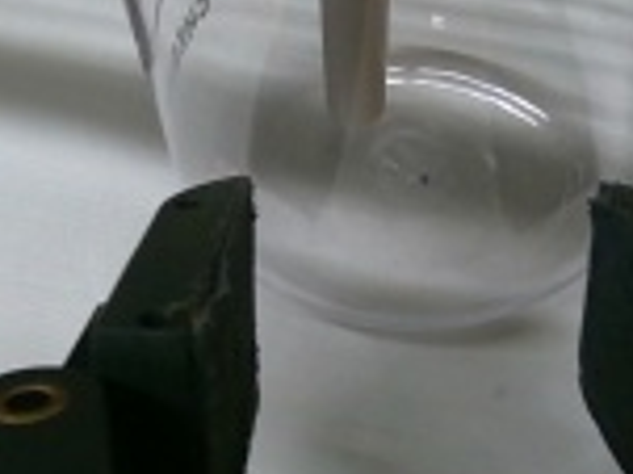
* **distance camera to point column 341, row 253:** 13.8cm
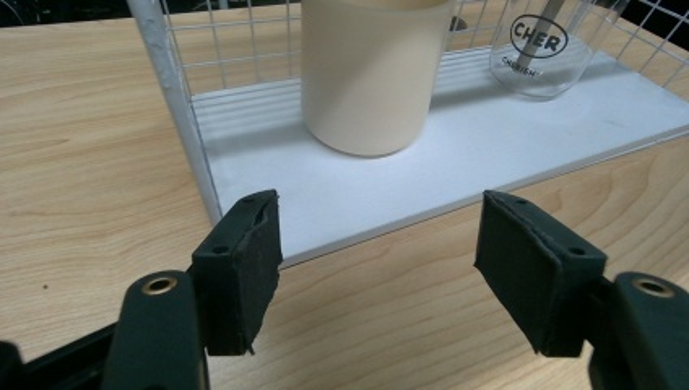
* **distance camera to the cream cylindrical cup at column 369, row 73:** 18.5cm
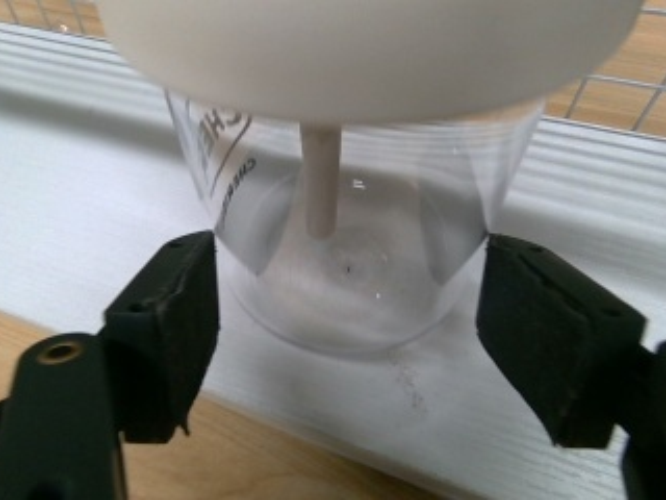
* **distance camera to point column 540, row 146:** 18.1cm
